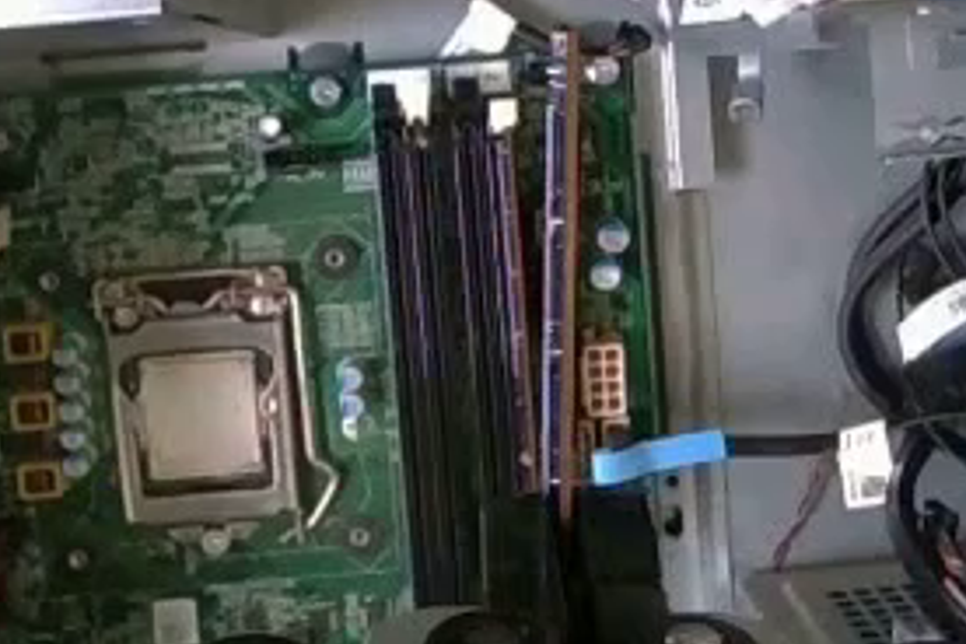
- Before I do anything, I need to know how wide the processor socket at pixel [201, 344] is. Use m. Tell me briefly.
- Maybe 0.050 m.
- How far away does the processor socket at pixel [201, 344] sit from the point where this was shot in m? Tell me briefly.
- That's 0.360 m.
